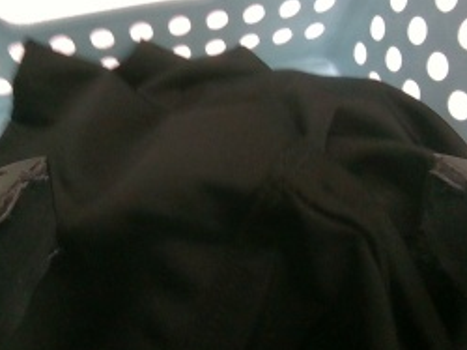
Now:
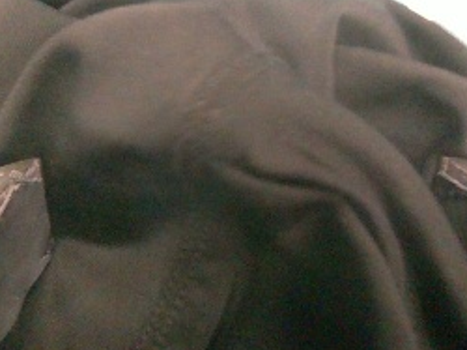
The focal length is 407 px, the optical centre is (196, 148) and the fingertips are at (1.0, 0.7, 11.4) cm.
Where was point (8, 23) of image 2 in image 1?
[104, 97]
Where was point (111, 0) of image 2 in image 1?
[177, 80]
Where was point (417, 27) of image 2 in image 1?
[410, 106]
